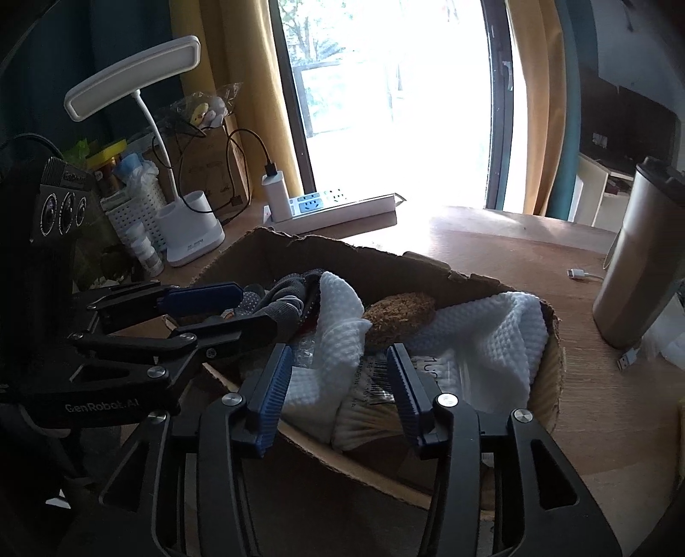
Along the camera's depth axis, how much farther is the surface at column 162, row 292 than the surface at column 266, row 397?
A) 6.4 centimeters
B) 3.5 centimeters
A
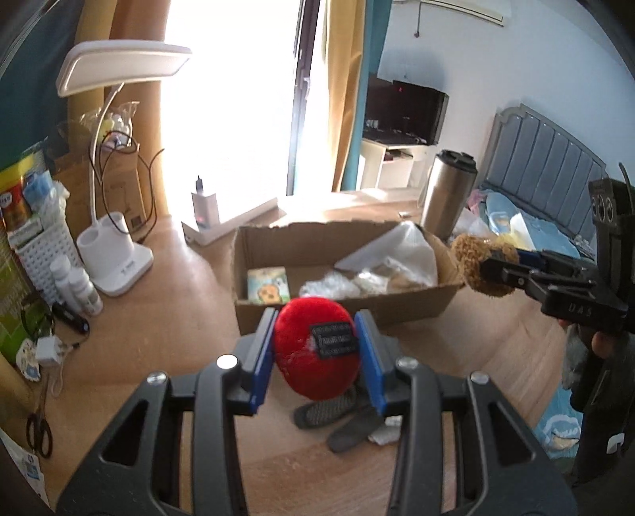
Along the camera's depth axis, how much farther is the surface at column 403, row 129 than the surface at column 338, row 149?
A) 95.4 centimeters
B) 154.0 centimeters
C) 59.1 centimeters
C
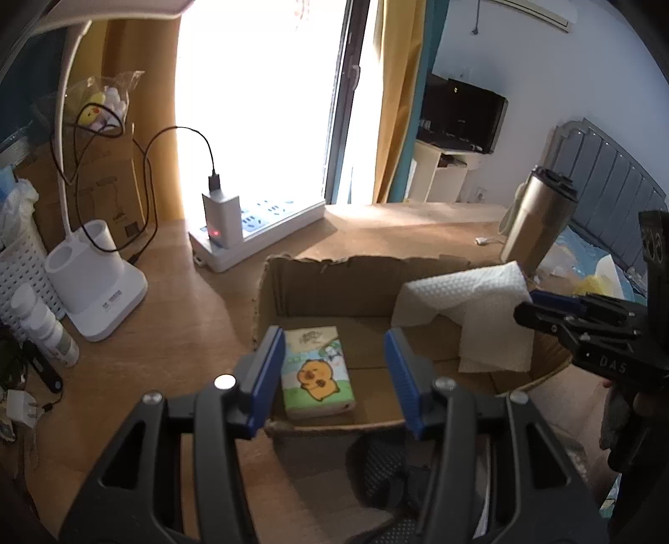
Along the camera's depth axis, how much farther is the surface at column 450, row 210 than the surface at column 381, row 458?
A) 94.1 centimeters
B) 55.8 centimeters
C) 33.1 centimeters
C
